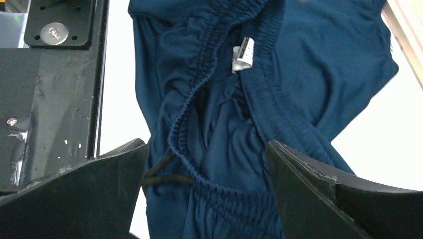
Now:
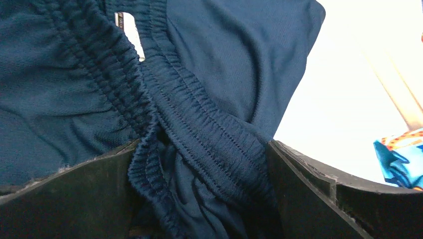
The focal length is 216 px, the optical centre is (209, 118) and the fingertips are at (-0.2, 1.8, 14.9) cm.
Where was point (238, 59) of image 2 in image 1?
[315, 85]
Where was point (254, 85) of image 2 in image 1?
[323, 104]
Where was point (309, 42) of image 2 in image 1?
[376, 87]
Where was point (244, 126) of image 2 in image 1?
[308, 126]
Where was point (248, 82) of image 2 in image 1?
[319, 101]
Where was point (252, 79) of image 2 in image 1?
[323, 100]
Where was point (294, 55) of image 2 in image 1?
[360, 93]
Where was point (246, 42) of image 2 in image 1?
[325, 75]
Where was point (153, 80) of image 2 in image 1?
[252, 80]
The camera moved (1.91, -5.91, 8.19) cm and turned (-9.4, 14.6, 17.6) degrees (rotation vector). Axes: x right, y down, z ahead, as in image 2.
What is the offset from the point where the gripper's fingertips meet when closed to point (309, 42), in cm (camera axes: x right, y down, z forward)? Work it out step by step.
Same point in image 1: (376, 87)
Lens distortion: small
With the camera's turn undone = (376, 87) rotated by (9.4, -14.6, -17.6) degrees = (288, 19)
Shift in y = 19 - 42 = -23 px
Pixels from centre = 19 - 118 = -99 px
Depth = (focal length · move down - pixels from centre · move ahead) / shift = (216 · (-5.91) - (-99) · 8.19) / (-23) = (-1276.56 - (-810.81)) / (-23) = -465.75 / (-23) = 20.2 cm
Right of the camera = (x - centre x) · depth / focal length = (309 - 209) · 20.2 / 216 = 9.4 cm
Down from the camera = (y - centre y) · depth / focal length = (42 - 118) · 20.2 / 216 = -7.1 cm
Offset = (right, down, depth) - fingertips = (9.4, -7.1, 20.2) - (-0.2, 1.8, 14.9) = (9.6, -8.9, 5.3) cm
Would closing now pinch that exact spot? no
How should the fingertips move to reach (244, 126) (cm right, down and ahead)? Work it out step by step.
Same point in image 1: (308, 126)
Lens distortion: small
With the camera's turn undone = (308, 126) rotated by (9.4, -14.6, -17.6) degrees = (242, 71)
Shift in y = 71 - 126 = -55 px
Pixels from centre = 71 - 118 = -47 px
Depth = (focal length · move down - pixels from centre · move ahead) / shift = (216 · (-5.91) - (-47) · 8.19) / (-55) = (-1276.56 - (-384.93)) / (-55) = -891.63 / (-55) = 16.2 cm
Right of the camera = (x - centre x) · depth / focal length = (244 - 209) · 16.2 / 216 = 2.6 cm
Down from the camera = (y - centre y) · depth / focal length = (126 - 118) · 16.2 / 216 = 0.6 cm
Offset = (right, down, depth) - fingertips = (2.6, 0.6, 16.2) - (-0.2, 1.8, 14.9) = (2.8, -1.2, 1.3) cm
Would closing now pinch that exact spot? no
